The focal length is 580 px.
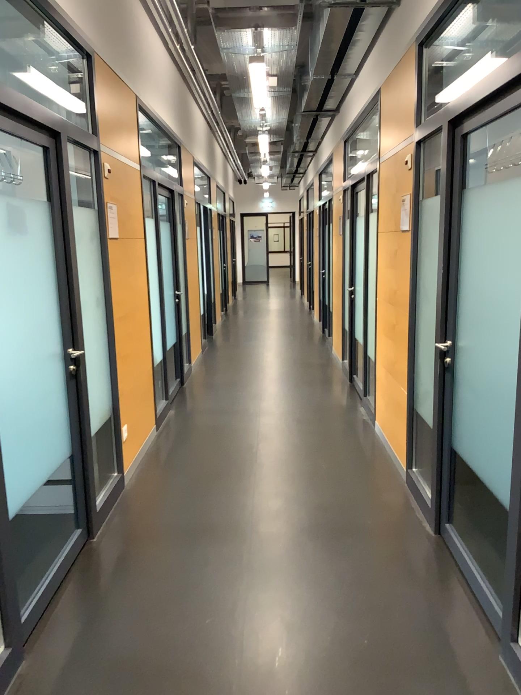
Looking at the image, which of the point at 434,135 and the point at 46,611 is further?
the point at 434,135

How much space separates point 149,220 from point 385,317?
1986 mm

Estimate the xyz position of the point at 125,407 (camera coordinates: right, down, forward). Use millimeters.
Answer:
(-942, 471, 4047)

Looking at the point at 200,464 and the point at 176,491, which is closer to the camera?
the point at 176,491

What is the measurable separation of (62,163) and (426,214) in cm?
177

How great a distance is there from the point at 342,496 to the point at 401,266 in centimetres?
158

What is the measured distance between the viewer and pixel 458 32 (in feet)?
11.9

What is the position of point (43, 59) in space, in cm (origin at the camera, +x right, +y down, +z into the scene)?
(-142, -184, 380)

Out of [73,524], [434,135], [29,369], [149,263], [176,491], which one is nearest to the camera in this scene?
[29,369]

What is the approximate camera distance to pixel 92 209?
130 inches

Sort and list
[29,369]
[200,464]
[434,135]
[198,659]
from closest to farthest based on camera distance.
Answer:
[198,659] < [29,369] < [434,135] < [200,464]

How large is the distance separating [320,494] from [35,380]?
186 cm

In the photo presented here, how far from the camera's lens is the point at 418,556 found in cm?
281

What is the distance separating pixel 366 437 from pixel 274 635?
7.79ft

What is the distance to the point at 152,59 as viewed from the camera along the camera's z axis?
487 centimetres

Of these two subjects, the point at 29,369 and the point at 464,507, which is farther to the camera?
the point at 464,507

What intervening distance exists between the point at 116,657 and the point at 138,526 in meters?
1.01

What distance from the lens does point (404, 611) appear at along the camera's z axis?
2406 mm

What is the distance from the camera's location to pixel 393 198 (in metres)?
3.82

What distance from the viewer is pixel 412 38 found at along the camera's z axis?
3.44 meters

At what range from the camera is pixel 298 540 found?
2.99 metres

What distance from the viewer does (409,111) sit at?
350 centimetres

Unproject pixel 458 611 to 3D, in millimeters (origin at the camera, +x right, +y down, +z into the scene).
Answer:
(822, 1118, 2387)
